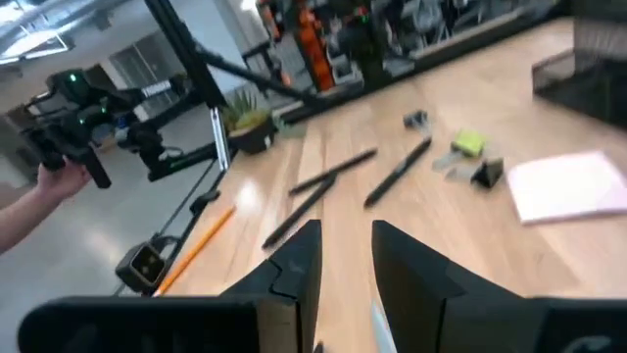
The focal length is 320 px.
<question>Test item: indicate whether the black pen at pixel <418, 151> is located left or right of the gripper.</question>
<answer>Right, as far as I can tell.</answer>
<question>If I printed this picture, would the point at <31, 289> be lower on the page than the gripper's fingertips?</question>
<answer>Yes.</answer>
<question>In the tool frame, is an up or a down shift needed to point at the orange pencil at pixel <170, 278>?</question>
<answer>Move the gripper down.</answer>
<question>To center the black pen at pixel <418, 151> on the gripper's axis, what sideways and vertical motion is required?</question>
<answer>You'd move 12.5 cm right and 5.7 cm down.</answer>
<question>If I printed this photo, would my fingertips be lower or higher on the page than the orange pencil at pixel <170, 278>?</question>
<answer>The fingertips are higher in the photo.</answer>
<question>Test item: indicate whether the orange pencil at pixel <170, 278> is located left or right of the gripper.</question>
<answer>Left, as far as I can tell.</answer>
